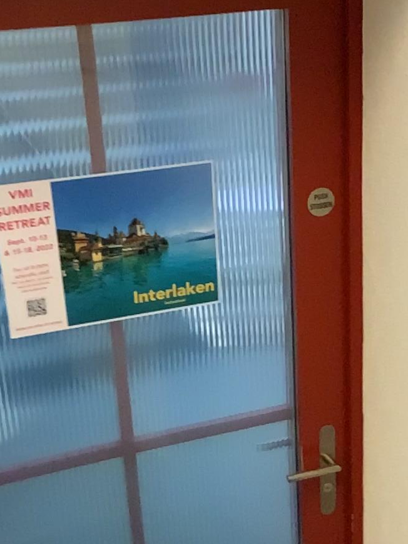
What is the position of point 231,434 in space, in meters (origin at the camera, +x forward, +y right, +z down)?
(2.18, 0.06, 0.36)

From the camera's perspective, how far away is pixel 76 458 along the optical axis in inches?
82.0

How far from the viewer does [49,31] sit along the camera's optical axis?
1.73 metres

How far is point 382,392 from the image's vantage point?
194 centimetres

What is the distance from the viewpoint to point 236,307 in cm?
207

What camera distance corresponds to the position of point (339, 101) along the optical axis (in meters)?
1.95

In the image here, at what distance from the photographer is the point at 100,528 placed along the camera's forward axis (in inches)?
85.3

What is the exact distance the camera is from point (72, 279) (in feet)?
6.33

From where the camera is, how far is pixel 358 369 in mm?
2126

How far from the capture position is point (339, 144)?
6.51 feet

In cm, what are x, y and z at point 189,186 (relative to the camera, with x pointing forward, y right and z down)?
(193, -3, -16)

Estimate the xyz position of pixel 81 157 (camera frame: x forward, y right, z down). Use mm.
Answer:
(1844, -221, -207)
